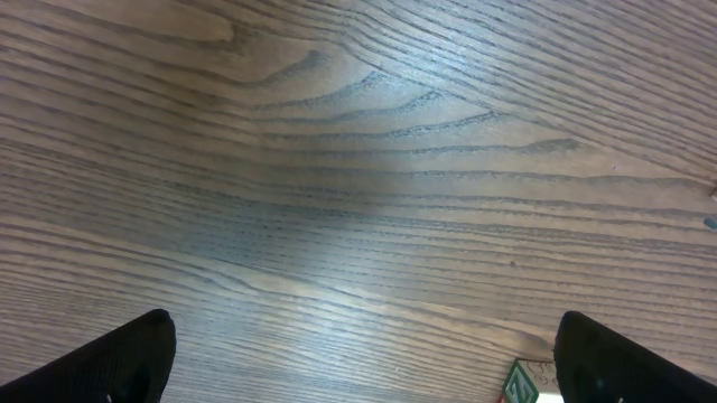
* **pixel (408,165) distance from lens:** 0.195 metres
* **measured distance pixel (378,299) to pixel (589,328):** 0.151 metres
* **depth reading for pixel (573,293):** 0.236 metres
* **pixel (589,328)/pixel (378,299) farther from lens:** Pixel (378,299)
